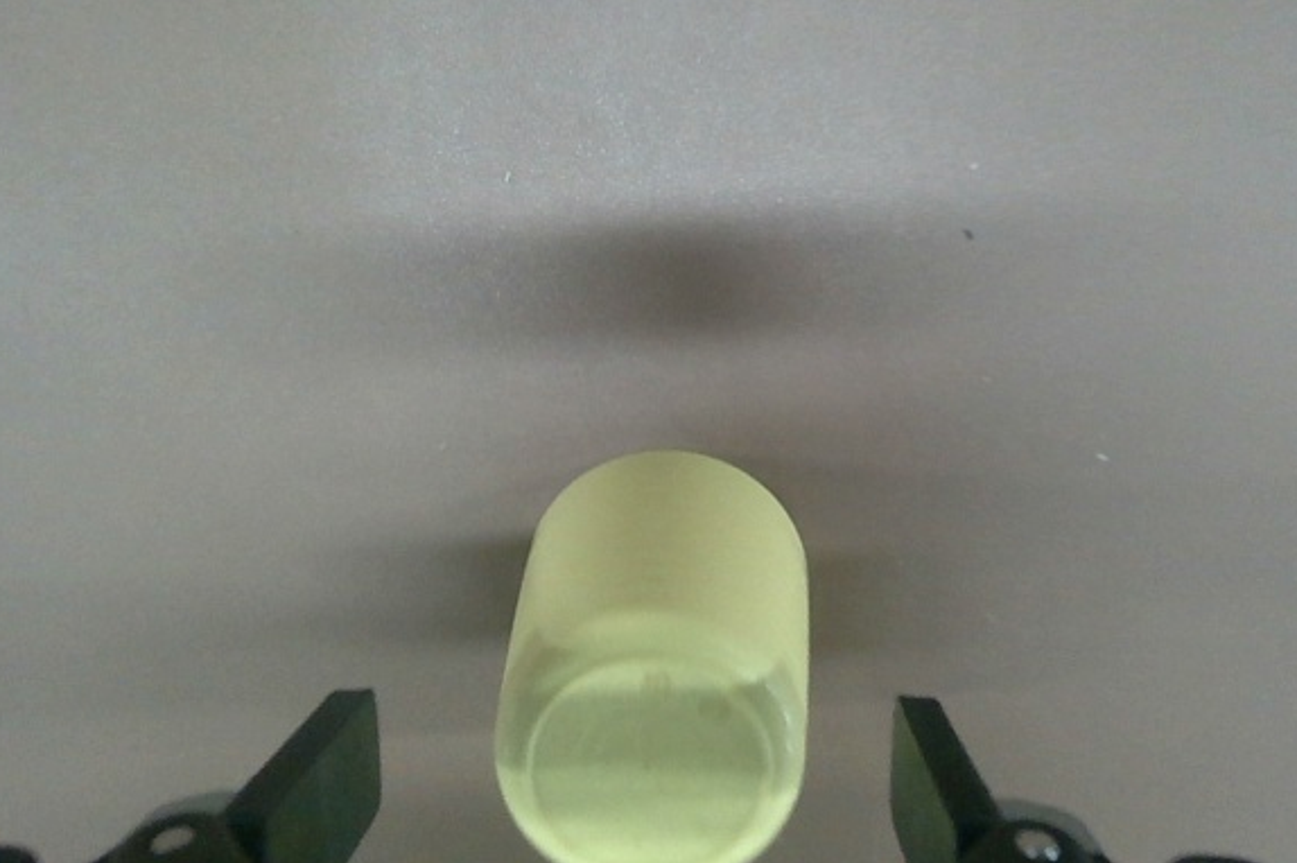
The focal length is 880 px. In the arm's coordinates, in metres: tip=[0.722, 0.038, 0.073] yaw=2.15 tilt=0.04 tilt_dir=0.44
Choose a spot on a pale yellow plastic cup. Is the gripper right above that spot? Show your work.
Pale yellow plastic cup: pixel (654, 694)
Spot straight below the gripper: (644, 717)
Gap right in the image ≈ 0.003 m
Gap up in the image ≈ 0.012 m
Image right, in the arm's axes = (cos(yaw), sin(yaw)) = (cos(2.15), sin(2.15)) = (-0.547, 0.837)
Image up, in the arm's axes = (-sin(yaw), cos(yaw)) = (-0.837, -0.547)
Move = gap right × image right + gap up × image up = 0.003 × (-0.547, 0.837) + 0.012 × (-0.837, -0.547) = (-0.012, -0.004) m
Target = tip + move = (0.722, 0.038) + (-0.012, -0.004) = (0.710, 0.034) m
Length of the move = √((-0.012)² + (-0.004)²) = 0.013 m
Lined up (within 0.02 m)? 0.013 < 0.02, so yes
